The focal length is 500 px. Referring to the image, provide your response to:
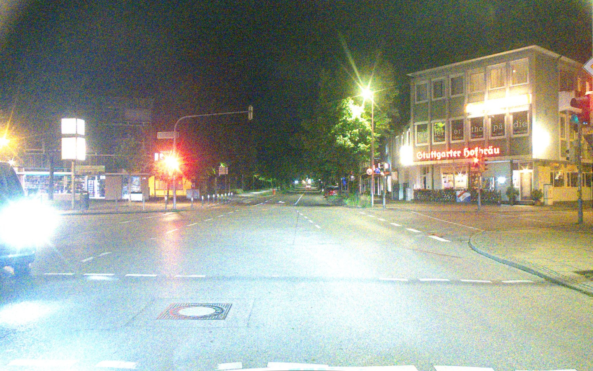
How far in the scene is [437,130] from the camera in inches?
1561

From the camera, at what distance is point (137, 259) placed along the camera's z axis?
1022 cm

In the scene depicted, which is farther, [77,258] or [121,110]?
[121,110]

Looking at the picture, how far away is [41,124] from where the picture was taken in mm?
39761

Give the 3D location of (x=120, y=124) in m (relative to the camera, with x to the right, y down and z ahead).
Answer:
(-18.74, -5.76, 51.81)

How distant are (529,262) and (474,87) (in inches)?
1176

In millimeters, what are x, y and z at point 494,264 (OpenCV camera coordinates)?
(3900, 1570, 10086)

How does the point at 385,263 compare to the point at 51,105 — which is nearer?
the point at 385,263

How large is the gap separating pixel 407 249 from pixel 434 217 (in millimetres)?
13911

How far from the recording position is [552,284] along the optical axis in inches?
317

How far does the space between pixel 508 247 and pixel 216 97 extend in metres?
52.7

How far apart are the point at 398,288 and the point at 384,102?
110 ft

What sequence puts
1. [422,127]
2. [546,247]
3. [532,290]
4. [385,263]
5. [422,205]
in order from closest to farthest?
1. [532,290]
2. [385,263]
3. [546,247]
4. [422,205]
5. [422,127]

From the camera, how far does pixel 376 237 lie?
15.1m

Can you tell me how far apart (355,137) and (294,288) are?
32.1m

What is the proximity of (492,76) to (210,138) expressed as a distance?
1463 inches

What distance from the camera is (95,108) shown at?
50.9m

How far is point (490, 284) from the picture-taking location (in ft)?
26.4

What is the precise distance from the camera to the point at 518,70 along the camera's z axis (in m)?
34.7

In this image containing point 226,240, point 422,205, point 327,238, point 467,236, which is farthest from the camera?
point 422,205

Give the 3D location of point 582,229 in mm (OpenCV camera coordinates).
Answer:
(9163, 1476, 16273)

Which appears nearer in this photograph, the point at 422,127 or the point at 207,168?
the point at 422,127

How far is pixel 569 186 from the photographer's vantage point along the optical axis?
38519mm
